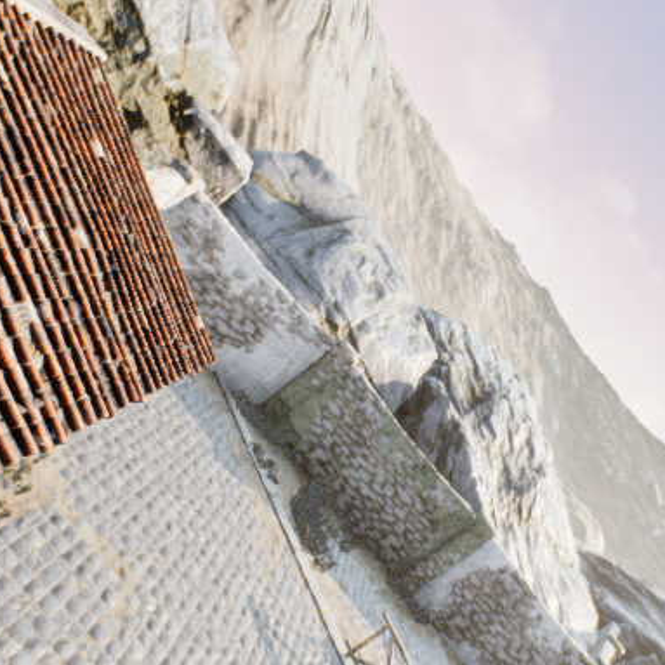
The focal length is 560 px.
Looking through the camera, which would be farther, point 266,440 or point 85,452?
point 266,440

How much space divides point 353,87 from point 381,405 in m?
66.0

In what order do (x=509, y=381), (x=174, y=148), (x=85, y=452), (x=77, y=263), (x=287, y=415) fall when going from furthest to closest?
(x=509, y=381) → (x=287, y=415) → (x=174, y=148) → (x=85, y=452) → (x=77, y=263)

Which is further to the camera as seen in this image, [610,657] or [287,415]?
[610,657]

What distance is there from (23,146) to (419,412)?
15213 millimetres

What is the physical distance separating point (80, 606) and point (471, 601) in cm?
1167

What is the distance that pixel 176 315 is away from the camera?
7.26 meters

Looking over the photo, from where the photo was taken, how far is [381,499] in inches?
613

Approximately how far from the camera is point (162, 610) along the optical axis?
848cm

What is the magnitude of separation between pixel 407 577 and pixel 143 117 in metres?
13.9

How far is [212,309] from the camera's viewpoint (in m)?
14.9

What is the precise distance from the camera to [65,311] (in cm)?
510

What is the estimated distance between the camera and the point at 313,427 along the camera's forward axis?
15.6 metres

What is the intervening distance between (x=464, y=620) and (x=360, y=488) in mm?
5015

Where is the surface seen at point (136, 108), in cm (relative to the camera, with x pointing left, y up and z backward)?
(450, 523, -1377)

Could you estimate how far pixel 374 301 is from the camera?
1820 cm

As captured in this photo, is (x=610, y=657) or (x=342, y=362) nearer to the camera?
(x=342, y=362)

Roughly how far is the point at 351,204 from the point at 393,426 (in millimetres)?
9869

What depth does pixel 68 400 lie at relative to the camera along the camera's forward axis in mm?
4753

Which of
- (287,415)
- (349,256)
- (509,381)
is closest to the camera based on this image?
(287,415)

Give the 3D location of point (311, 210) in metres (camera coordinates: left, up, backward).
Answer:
(0.61, 4.19, -19.60)

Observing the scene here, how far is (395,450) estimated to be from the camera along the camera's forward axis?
15347 mm

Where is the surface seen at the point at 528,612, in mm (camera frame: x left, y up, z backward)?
(-5725, -8122, -15365)
